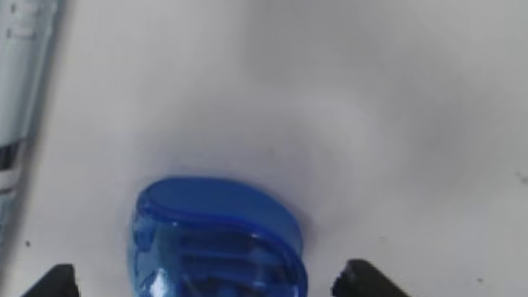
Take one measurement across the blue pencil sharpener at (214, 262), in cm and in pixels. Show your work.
Actual size ~ 3.8 cm
Opposite edges: (129, 262), (302, 262)
Apparent size = 302 - 129 = 173 px
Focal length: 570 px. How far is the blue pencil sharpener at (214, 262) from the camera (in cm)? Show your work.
Depth = focal length * actual size / apparent size = 570 * 3.8 / 173 = 12.5 cm
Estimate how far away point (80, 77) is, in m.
0.126
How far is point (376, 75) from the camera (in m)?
0.120
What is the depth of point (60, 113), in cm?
12.9
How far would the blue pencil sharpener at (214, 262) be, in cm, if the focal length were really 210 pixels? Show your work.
Depth = focal length * actual size / apparent size = 210 * 3.8 / 173 = 4.6 cm
